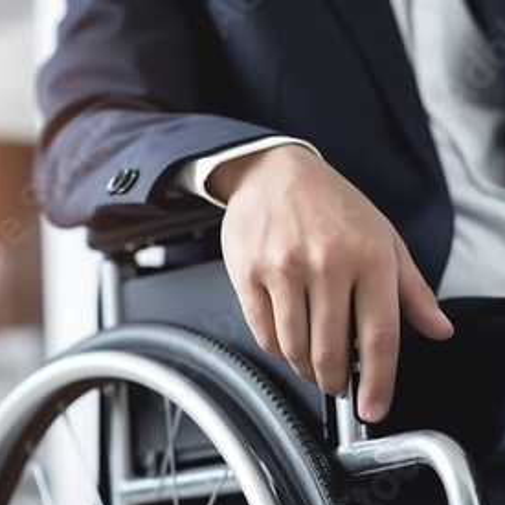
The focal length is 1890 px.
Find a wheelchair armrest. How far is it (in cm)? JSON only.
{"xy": [149, 224], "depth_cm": 121.1}
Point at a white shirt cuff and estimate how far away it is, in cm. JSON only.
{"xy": [212, 162], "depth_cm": 109.7}
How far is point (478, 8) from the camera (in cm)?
139.7
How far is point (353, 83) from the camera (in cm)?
123.3
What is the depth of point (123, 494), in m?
1.30
